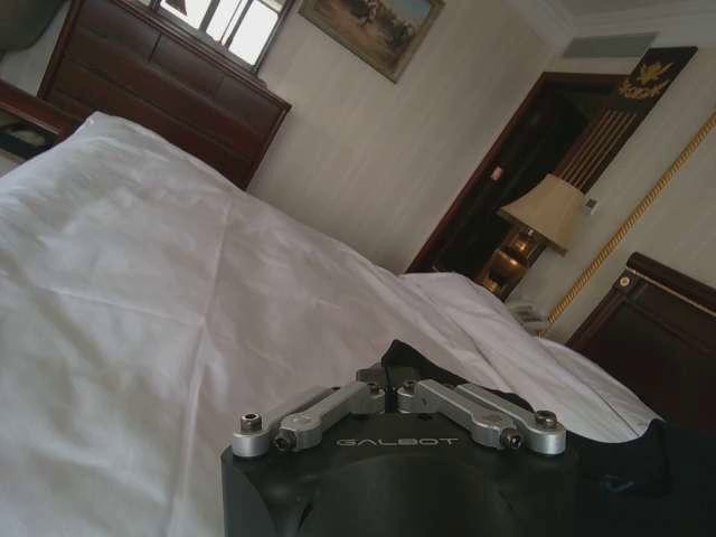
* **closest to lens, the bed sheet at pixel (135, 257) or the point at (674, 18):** the bed sheet at pixel (135, 257)
